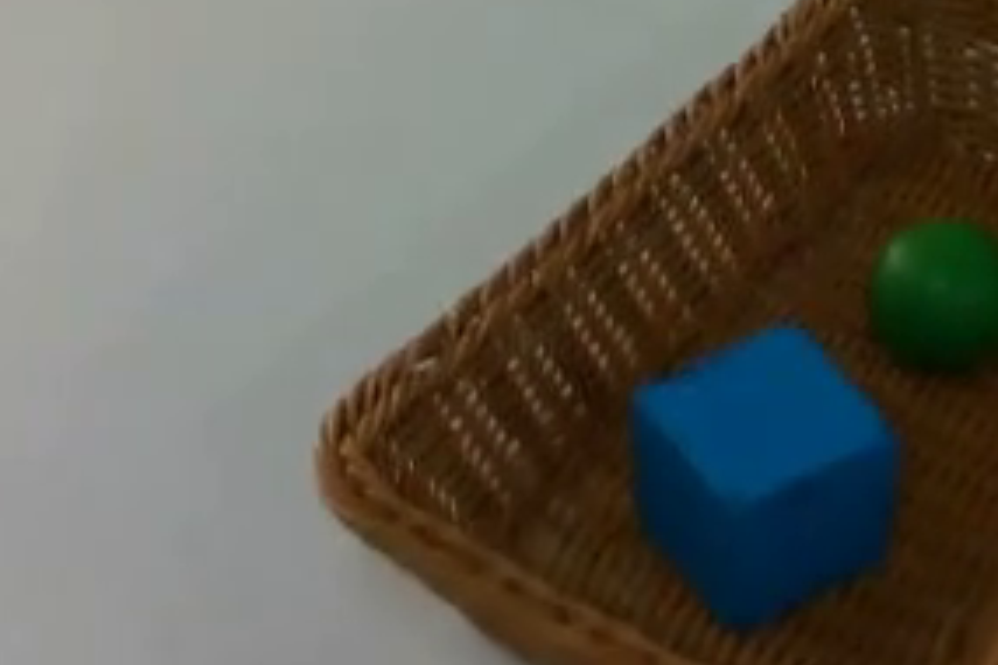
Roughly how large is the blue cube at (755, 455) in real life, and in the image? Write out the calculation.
Real span ~ 6.8 cm
Edges: (707, 359), (822, 588)
Span in pixels = sqrt((822 - 707)**2 + (588 - 359)**2) = 256 px
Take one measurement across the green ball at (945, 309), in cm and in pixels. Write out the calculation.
Real span ~ 4.2 cm
Edges: (945, 222), (945, 369)
Span in pixels = 369 - 222 = 147 px
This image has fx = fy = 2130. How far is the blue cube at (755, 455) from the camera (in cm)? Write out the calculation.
Distance = focal length * real span / span in pixels = 2130 * 6.8 / 256 = 56.6 cm
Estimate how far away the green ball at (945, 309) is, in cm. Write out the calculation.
Distance = focal length * real span / span in pixels = 2130 * 4.2 / 147 = 60.9 cm
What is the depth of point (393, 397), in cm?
55.2
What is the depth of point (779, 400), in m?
0.545
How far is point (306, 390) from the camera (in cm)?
64.5
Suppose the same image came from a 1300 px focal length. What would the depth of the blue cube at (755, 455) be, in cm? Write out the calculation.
Distance = focal length * real span / span in pixels = 1300 * 6.8 / 256 = 34.5 cm
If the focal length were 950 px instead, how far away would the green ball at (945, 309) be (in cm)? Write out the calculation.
Distance = focal length * real span / span in pixels = 950 * 4.2 / 147 = 27.1 cm
